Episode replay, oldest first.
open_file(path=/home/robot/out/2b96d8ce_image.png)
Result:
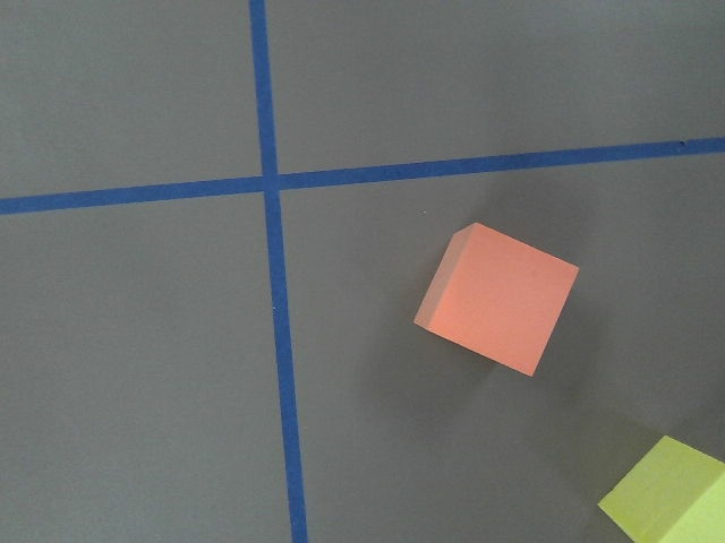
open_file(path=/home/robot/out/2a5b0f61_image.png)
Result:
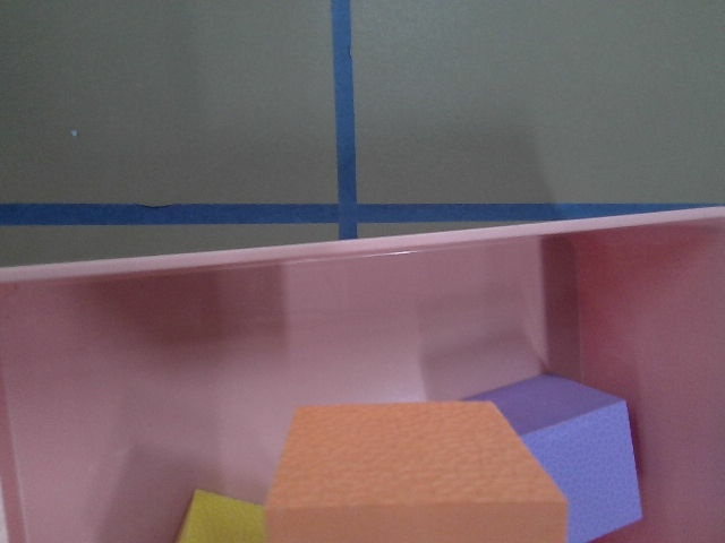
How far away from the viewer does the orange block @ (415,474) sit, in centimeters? ~9.3cm
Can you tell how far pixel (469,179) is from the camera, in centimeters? ~28.7cm
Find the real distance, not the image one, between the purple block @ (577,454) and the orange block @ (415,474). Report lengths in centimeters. ~18.3cm
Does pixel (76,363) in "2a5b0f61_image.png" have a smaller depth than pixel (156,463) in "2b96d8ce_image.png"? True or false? true
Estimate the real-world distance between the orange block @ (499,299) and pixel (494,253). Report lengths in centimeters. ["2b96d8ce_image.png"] ~2.4cm
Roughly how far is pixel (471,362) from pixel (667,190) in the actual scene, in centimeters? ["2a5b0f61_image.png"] ~16.1cm
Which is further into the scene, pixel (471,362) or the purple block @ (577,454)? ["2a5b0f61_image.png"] pixel (471,362)
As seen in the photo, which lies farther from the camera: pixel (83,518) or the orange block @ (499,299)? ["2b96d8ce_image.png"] pixel (83,518)
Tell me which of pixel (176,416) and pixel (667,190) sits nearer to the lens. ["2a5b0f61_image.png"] pixel (176,416)
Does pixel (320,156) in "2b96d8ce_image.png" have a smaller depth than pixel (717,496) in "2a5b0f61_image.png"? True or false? false
